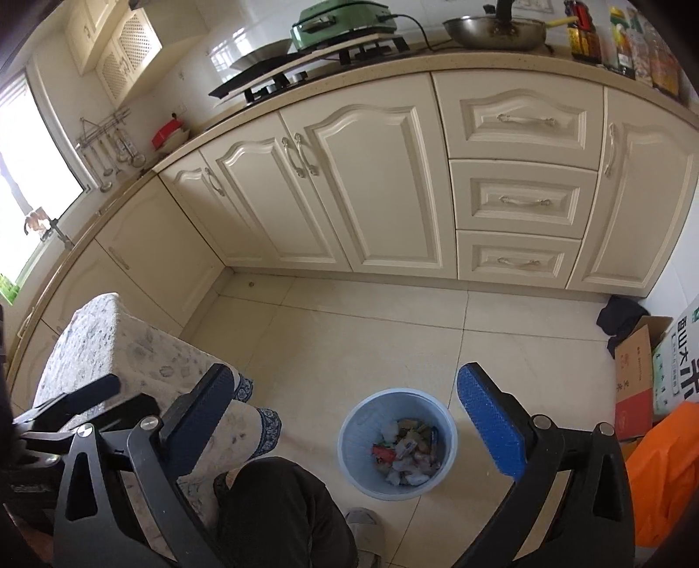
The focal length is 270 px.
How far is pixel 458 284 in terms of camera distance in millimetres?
935

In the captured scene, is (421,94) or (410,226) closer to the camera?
(421,94)

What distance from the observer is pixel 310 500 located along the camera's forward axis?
0.319 meters

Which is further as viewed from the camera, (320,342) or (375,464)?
(320,342)

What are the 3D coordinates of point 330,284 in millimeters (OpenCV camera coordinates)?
(-56, -13, 1179)

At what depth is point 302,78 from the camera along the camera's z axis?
59.7 cm

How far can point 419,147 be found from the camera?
0.569 metres

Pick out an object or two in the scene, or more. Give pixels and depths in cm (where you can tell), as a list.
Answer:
- orange bag (664, 471)
- tiled floor (349, 323): 102.0 cm
- green cooker (344, 19)
- steel wok (493, 31)

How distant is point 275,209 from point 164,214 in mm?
627

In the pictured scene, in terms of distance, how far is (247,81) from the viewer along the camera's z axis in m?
0.657

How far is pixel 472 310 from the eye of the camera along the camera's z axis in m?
0.879

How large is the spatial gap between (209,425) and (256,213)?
1014 millimetres

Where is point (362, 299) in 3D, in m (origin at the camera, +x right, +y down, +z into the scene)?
(0.077, 0.049, 1.070)

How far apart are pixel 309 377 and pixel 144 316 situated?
834 millimetres

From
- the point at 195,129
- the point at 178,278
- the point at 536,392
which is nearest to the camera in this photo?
the point at 536,392

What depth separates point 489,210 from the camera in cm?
63.1

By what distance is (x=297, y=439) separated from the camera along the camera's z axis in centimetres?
78.5

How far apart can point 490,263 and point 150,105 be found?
7.191ft
